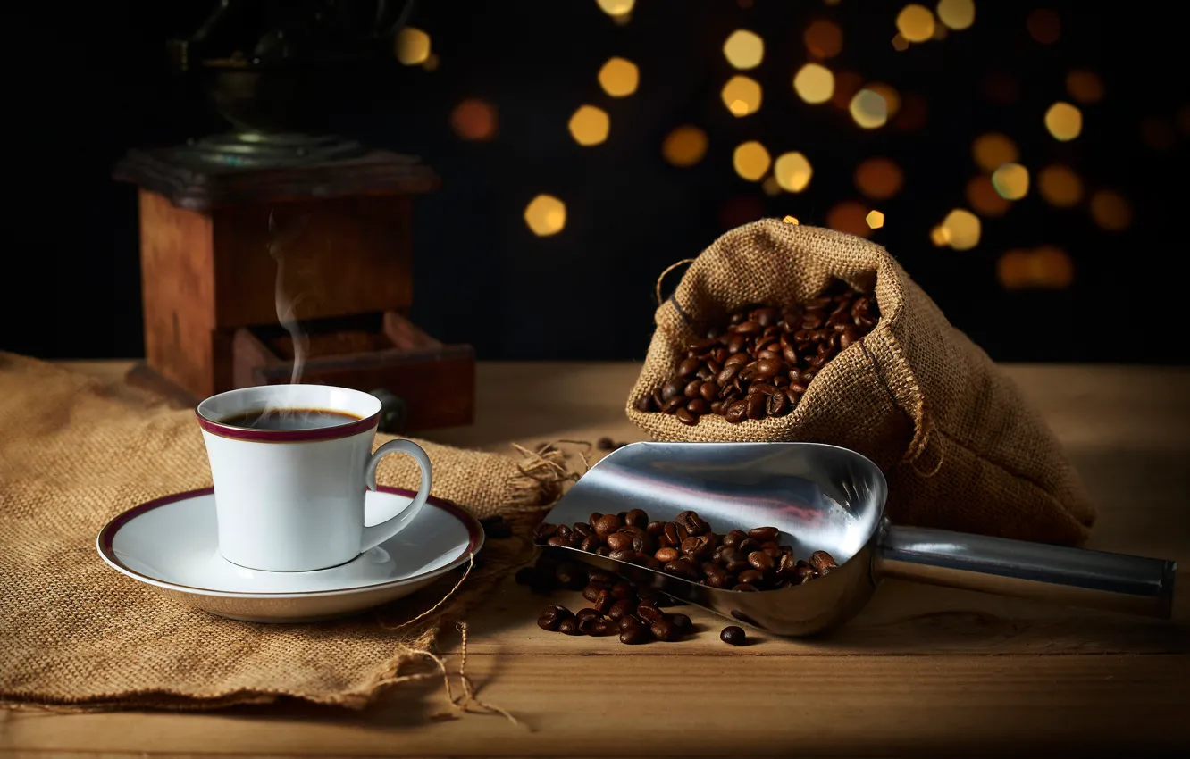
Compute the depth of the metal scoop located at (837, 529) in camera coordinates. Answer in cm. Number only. 80.9
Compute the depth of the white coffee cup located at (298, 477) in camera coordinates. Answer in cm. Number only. 74.4
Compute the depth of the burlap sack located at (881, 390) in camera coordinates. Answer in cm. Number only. 81.6
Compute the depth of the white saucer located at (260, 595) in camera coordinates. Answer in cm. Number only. 72.2
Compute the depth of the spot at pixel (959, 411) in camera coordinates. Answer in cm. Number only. 84.4
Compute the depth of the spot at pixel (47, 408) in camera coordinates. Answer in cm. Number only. 96.9
